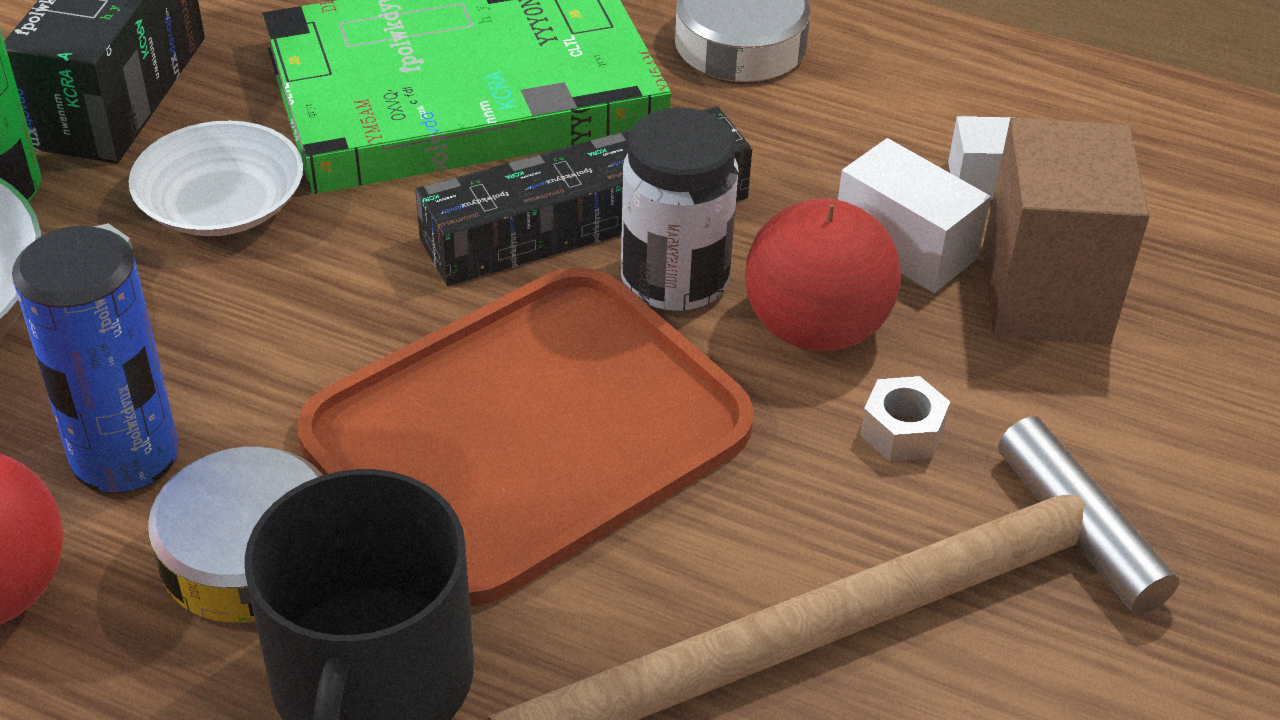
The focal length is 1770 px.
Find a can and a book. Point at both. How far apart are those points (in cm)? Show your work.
Can: pixel (97, 357), depth ≈ 79.9 cm
Book: pixel (454, 82), depth ≈ 106.6 cm
Difference across the image ≈ 21.3 cm
Depth difference = 106.6 - 79.9 = 26.7 cm
Straight-line distance = √(difference across the image² + depth difference²) = √(21.3² + 26.7²) = 34.2 cm
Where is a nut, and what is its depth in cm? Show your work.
Position in the image: (906, 403)
Edges: (867, 403), (941, 433)
Apparent size = √((941 - 867)² + (433 - 403)²) = 80 px
Real size ≈ 4.0 cm
Distance = focal length · real size / apparent size = 1770 · 4.0 / 80 = 88.5 cm
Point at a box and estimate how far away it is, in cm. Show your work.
Position in the image: (1063, 230)
Edges: (1059, 340), (1073, 121)
Apparent size = √((1073 - 1059)² + (340 - 121)²) = 219 px
Real size ≈ 11.8 cm
Distance = focal length · real size / apparent size = 1770 · 11.8 / 219 = 95.4 cm
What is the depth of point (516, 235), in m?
0.976
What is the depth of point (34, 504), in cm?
78.5
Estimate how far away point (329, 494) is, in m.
0.774
